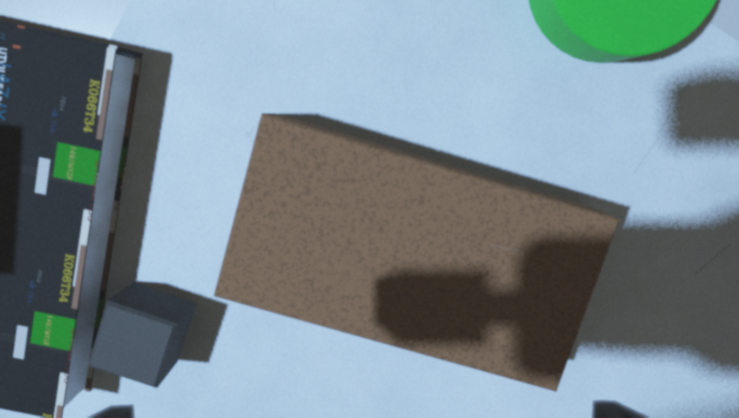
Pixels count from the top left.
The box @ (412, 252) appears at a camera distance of 194 mm.
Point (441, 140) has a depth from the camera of 219 mm.
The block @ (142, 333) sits 203 mm from the camera.
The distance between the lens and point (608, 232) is 193 mm.
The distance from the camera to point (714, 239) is 225 mm.
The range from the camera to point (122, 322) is 203 mm.
